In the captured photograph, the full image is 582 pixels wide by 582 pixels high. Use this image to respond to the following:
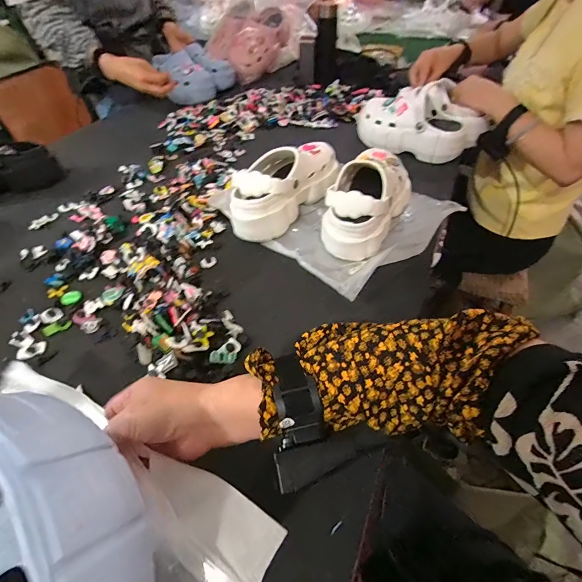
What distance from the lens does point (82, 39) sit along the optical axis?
0.820m

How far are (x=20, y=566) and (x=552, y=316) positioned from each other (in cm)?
178.8

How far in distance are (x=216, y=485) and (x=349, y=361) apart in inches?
5.56

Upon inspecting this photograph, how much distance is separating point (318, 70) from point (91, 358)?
1127 millimetres

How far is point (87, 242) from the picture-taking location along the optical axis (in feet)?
1.906

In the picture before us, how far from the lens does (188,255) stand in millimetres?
558

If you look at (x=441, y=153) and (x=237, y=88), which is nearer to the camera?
(x=441, y=153)

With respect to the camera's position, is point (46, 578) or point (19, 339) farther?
point (19, 339)

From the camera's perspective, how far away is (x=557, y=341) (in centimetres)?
147.5

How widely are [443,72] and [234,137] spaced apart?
55.1 cm

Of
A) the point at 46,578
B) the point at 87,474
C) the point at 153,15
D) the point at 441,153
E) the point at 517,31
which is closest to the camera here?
the point at 46,578

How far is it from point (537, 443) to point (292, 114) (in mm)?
972

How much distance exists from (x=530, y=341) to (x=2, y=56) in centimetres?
286.6

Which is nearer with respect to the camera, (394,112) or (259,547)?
(259,547)

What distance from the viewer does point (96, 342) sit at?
1.475ft

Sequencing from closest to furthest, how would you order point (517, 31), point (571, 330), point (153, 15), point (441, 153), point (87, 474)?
point (87, 474), point (441, 153), point (517, 31), point (153, 15), point (571, 330)

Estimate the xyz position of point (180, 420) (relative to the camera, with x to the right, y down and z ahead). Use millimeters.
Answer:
(-86, 101, 265)

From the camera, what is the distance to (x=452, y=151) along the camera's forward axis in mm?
736

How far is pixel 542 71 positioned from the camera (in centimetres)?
66.1

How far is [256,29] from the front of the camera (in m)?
1.122

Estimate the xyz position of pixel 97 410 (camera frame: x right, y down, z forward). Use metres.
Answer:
(-0.184, 0.113, 0.320)

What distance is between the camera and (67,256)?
555mm

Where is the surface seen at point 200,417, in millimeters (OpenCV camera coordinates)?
(-72, 100, 266)
